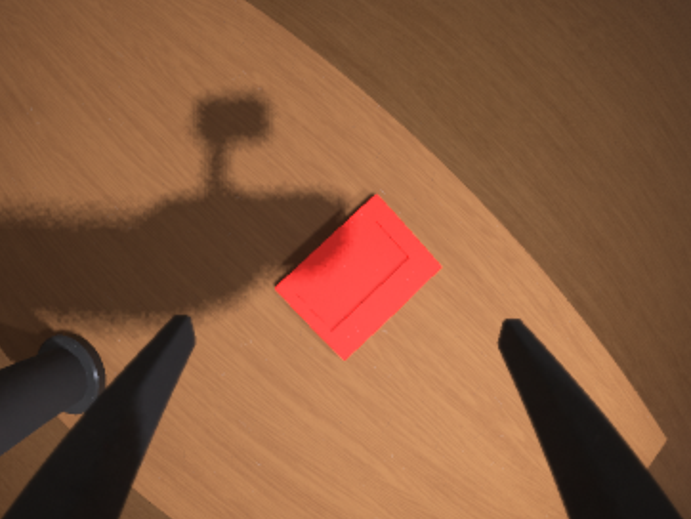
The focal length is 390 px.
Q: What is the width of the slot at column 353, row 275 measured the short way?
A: 5 centimetres
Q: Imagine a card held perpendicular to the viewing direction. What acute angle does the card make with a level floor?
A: 6°
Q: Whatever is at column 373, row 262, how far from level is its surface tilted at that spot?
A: 0°
